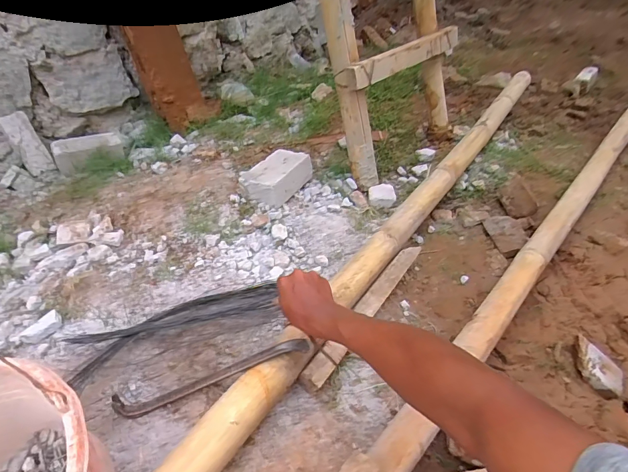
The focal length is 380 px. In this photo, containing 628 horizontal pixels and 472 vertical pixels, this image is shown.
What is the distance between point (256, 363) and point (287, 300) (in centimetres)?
13.2

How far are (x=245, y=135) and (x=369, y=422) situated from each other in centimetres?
107.9

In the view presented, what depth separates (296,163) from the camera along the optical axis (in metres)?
1.069

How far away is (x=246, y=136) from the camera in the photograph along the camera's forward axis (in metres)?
1.381

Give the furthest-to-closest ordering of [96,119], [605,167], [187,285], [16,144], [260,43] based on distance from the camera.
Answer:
[260,43]
[96,119]
[16,144]
[605,167]
[187,285]

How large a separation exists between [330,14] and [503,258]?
71.8cm

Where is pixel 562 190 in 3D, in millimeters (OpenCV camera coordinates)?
(733, -133, 1120)

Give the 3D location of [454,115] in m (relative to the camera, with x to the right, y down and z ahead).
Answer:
(0.589, -0.505, 1.593)

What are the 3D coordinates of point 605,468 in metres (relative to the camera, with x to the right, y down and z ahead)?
(0.172, 0.137, 0.224)

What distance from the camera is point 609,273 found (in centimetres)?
92.0

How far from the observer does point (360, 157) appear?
1.068 m

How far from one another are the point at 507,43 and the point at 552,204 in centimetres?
174.9

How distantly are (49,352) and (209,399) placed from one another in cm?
32.5

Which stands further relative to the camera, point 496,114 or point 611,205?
point 496,114

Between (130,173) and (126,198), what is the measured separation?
237 mm

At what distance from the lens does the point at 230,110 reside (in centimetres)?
154.4

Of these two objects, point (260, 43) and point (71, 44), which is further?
point (260, 43)

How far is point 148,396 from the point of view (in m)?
0.620

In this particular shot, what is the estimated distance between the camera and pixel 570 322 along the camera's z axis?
0.807m

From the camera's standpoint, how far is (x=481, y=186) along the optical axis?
110.9 cm

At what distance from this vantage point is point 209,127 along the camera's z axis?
145.1 cm

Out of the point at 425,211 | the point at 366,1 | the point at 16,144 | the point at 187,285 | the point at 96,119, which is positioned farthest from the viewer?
the point at 366,1

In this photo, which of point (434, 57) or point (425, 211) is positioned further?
point (434, 57)
